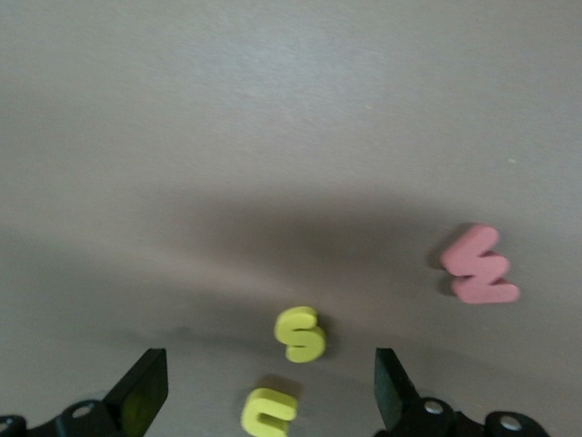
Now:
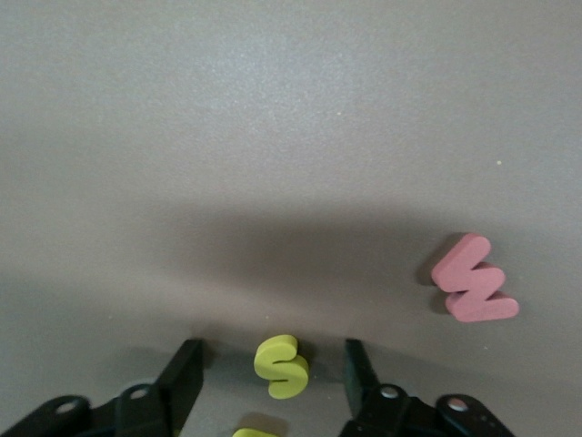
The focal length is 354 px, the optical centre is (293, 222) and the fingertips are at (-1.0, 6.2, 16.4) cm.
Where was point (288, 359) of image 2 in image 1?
[307, 328]
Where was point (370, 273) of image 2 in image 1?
[386, 255]
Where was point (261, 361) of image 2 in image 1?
[281, 328]
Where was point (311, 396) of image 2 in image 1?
[325, 363]
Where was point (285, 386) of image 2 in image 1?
[302, 351]
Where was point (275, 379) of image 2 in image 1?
[293, 344]
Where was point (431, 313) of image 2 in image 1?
[438, 295]
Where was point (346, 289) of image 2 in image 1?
[363, 269]
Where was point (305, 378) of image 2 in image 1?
[321, 346]
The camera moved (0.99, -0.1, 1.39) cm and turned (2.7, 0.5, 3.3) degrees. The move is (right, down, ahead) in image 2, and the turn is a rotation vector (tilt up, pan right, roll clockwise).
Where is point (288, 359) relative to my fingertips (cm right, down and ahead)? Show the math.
Match in image 1: (307, 328)
Lens distortion: small
Corrected for the turn = (307, 328) rotated by (-2.7, -0.5, -3.3) degrees = (311, 345)
Parallax in x = 311 − 288 = 23 px
Pixels from centre = 311 − 293 = 18 px
Depth = (focal length × move right − pixels from centre × move ahead) ÷ parallax = (354 × 0.99 − 18 × 1.39) ÷ 23 = (350.46 − 25.02) ÷ 23 = 325.44 ÷ 23 = 14.1 cm
Right of the camera = (x − centre x) × depth ÷ focal length = (288 − 293) × 14.1 ÷ 354 = -0.2 cm
Down from the camera = (y − centre y) × depth ÷ focal length = (359 − 222) × 14.1 ÷ 354 = 5.5 cm
From the fingertips = (right, down, depth) − fingertips = (-0.2, 5.5, 14.1) − (-1.0, 6.2, 16.4) = (0.8, -0.7, -2.3) cm
Between the fingers? yes
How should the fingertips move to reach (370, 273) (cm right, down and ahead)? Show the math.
Match in image 1: (386, 255)
Lens distortion: small
Corrected for the turn = (386, 255) rotated by (-2.7, -0.5, -3.3) degrees = (385, 266)
Parallax in x = 385 − 370 = 15 px
Pixels from centre = 385 − 293 = 92 px
Depth = (focal length × move right − pixels from centre × move ahead) ÷ parallax = (354 × 0.99 − 92 × 1.39) ÷ 15 = (350.46 − 127.88) ÷ 15 = 222.58 ÷ 15 = 14.8 cm
Right of the camera = (x − centre x) × depth ÷ focal length = (370 − 293) × 14.8 ÷ 354 = 3.2 cm
Down from the camera = (y − centre y) × depth ÷ focal length = (273 − 222) × 14.8 ÷ 354 = 2.1 cm
From the fingertips = (right, down, depth) − fingertips = (3.2, 2.1, 14.8) − (-1.0, 6.2, 16.4) = (4.2, -4.1, -1.6) cm
Between the fingers? no
